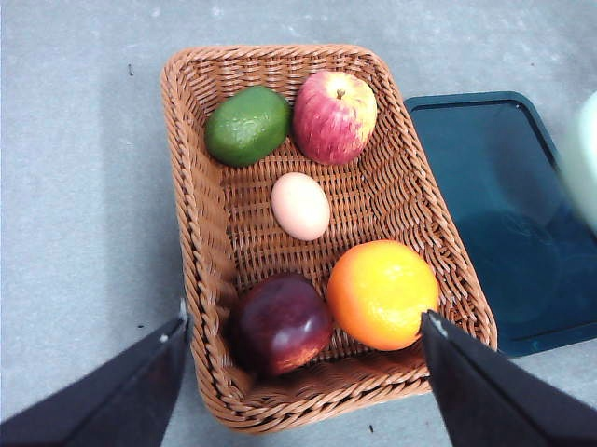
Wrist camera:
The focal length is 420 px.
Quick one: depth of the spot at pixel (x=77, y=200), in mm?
350 mm
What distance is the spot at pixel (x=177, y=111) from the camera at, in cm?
32.4 cm
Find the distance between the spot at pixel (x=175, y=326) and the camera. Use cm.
11.5 cm
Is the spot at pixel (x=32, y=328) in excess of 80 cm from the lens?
nope
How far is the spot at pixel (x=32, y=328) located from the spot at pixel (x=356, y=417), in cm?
24.1 cm
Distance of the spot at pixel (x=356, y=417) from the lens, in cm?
31.1 cm
